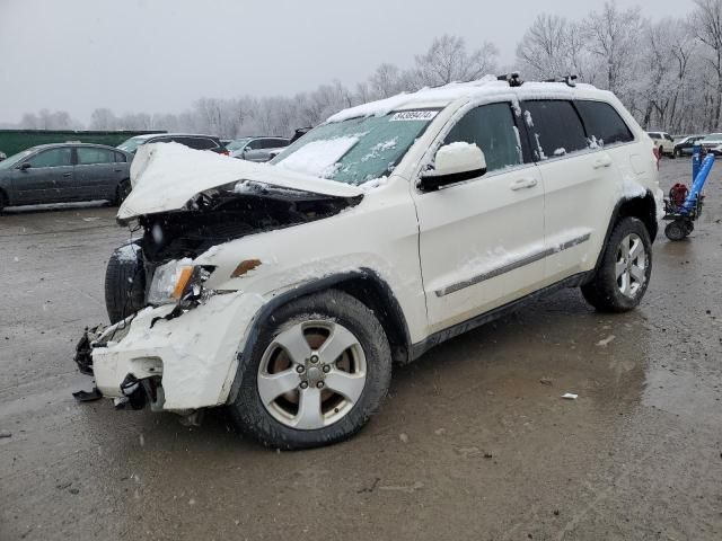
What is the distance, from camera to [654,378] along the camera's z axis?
3682mm

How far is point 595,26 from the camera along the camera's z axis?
59.6 meters

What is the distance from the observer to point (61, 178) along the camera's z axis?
43.8ft

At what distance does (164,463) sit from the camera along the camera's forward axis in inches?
115

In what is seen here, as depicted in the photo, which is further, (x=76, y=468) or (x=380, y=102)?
(x=380, y=102)

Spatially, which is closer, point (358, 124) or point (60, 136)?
point (358, 124)

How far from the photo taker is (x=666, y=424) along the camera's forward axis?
3102 millimetres

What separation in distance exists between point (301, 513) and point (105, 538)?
0.77 meters

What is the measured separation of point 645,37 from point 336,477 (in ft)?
234

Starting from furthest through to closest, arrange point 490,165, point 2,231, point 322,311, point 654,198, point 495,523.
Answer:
point 2,231, point 654,198, point 490,165, point 322,311, point 495,523

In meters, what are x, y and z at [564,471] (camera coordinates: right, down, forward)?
(0.91, 0.90, 2.71)

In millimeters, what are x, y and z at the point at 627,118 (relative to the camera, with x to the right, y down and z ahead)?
(2196, -1249, 4992)

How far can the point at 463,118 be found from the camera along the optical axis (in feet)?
12.1

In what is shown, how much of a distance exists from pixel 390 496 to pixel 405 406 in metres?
0.89

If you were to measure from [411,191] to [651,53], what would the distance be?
68.6 metres

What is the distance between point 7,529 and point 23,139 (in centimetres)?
2095

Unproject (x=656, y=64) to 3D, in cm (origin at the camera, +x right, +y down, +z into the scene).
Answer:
(2978, -2078, 6122)

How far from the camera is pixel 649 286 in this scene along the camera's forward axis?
18.8 ft

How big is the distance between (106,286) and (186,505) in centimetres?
145

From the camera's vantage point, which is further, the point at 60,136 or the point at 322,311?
the point at 60,136

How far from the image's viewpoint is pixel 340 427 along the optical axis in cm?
297

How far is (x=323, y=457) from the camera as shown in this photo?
2.89m

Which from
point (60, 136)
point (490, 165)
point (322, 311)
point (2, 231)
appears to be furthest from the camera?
point (60, 136)
